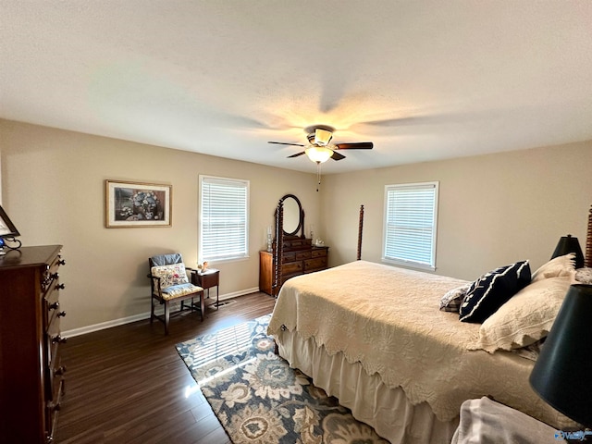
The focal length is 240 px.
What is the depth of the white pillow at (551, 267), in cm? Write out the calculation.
Edge pixels: (532, 274), (574, 269)
Real size ≈ 31.4 cm
Size in the image = √((574 - 532)² + (274 - 269)²) = 42 px
Depth = focal length × real size / size in the image = 240 × 31.4 / 42 = 179.4 cm
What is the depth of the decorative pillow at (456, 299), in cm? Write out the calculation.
Edge pixels: (468, 282), (454, 312)
Real size ≈ 25.5 cm
Size in the image = √((468 - 454)² + (312 - 282)²) = 33 px
Depth = focal length × real size / size in the image = 240 × 25.5 / 33 = 185.5 cm
